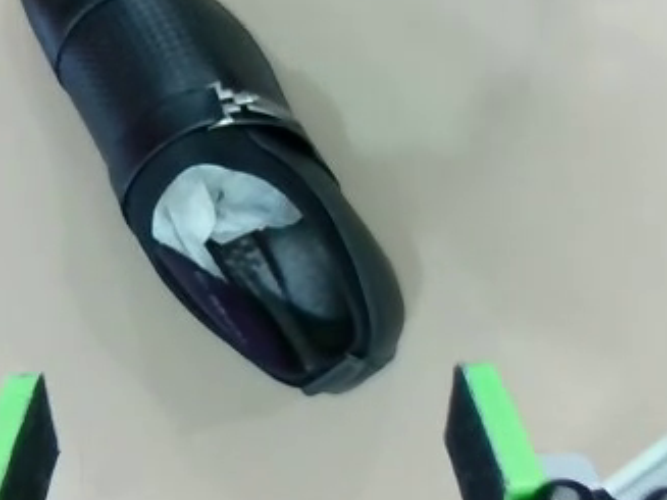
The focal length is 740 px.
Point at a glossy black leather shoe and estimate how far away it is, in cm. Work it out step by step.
Position in the image: (170, 82)
Edges: (121, 204), (286, 105)
Apparent size = sqrt((286 - 121)^2 + (204 - 105)^2) = 192 px
Real size: about 7.9 cm
Depth = focal length * real size / apparent size = 740 * 7.9 / 192 = 30.4 cm
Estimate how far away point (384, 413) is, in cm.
36.9
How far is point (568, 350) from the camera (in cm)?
34.4
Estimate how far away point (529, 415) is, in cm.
35.0
